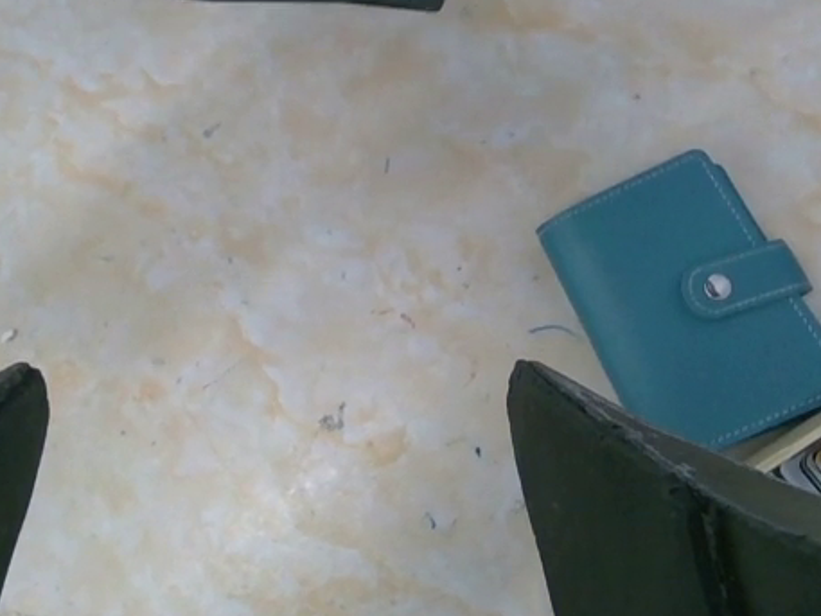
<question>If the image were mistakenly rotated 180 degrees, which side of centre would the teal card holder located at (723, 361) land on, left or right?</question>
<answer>left</answer>
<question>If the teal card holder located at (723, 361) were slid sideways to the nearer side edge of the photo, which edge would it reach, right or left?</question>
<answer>right</answer>
